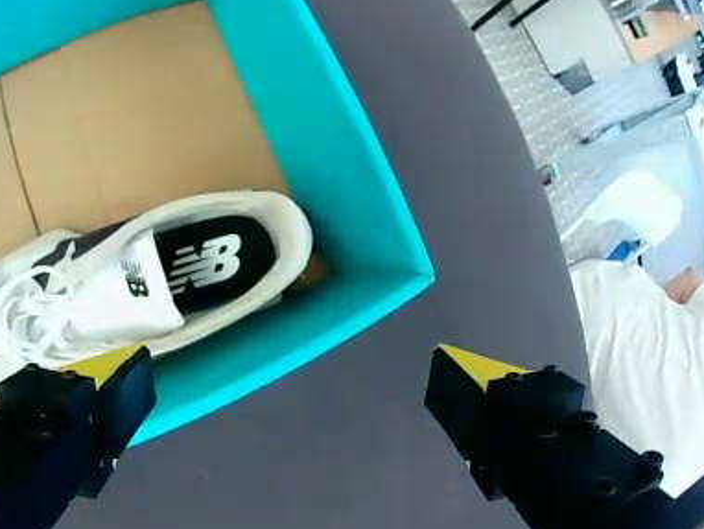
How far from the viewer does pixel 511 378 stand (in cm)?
8.7

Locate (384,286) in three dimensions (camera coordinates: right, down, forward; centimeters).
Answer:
(1.9, 1.3, 22.2)

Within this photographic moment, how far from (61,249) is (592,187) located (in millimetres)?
2177

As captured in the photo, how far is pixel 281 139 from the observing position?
0.942 ft

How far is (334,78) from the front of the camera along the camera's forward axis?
0.191 meters

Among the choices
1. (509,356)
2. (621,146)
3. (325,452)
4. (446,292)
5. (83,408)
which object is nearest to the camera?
(83,408)

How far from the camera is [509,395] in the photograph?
8.0 cm

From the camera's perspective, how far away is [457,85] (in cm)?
41.1

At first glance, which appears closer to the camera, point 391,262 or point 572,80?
point 391,262

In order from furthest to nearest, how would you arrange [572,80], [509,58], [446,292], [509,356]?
[572,80] → [509,58] → [509,356] → [446,292]

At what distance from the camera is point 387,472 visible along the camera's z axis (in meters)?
0.360

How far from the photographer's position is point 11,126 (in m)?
0.213

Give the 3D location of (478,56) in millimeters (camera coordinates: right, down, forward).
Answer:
(173, -258, 430)

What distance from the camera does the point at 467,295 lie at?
39.8 cm

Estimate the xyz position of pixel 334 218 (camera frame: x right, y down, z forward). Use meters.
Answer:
(-0.012, -0.032, 0.271)

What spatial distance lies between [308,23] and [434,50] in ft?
0.892

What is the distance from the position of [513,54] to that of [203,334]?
1.932 meters

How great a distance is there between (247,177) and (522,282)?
0.336 metres

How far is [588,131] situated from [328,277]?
2154mm

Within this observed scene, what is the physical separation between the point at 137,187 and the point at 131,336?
0.139 m

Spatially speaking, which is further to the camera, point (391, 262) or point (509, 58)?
point (509, 58)

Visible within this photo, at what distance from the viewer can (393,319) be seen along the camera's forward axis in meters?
0.360

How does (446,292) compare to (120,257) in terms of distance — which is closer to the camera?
(120,257)
